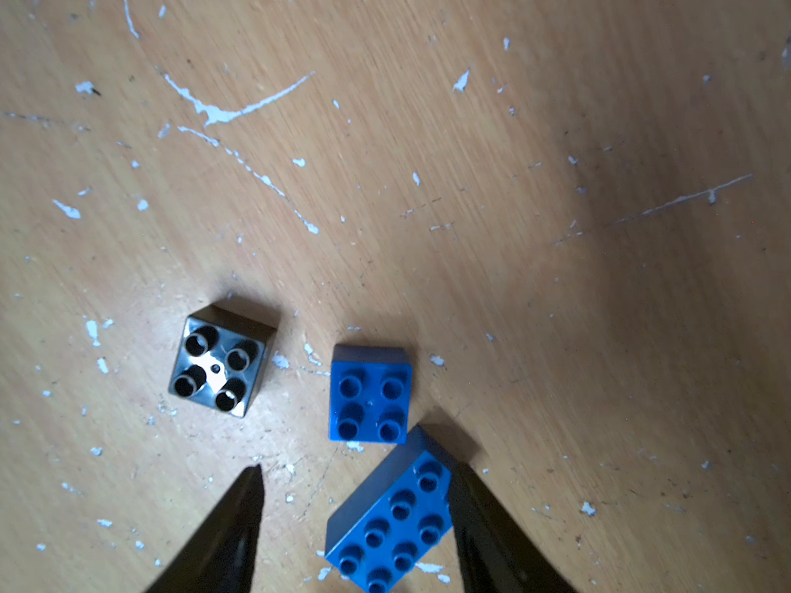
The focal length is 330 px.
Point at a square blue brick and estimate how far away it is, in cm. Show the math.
Location: (368, 396)
Endpoints: (329, 392), (409, 397)
Apparent span = √((409 - 329)² + (397 - 392)²) = 80 px
Physical span ≈ 3.1 cm
Depth = focal length · physical span / apparent span = 330 · 3.1 / 80 = 12.8 cm
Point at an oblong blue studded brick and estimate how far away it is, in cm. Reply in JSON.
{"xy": [391, 518], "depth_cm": 13.5}
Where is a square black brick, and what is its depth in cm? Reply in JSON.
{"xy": [221, 362], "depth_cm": 12.7}
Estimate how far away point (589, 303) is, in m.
0.142
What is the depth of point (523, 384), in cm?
14.8
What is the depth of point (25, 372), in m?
0.147
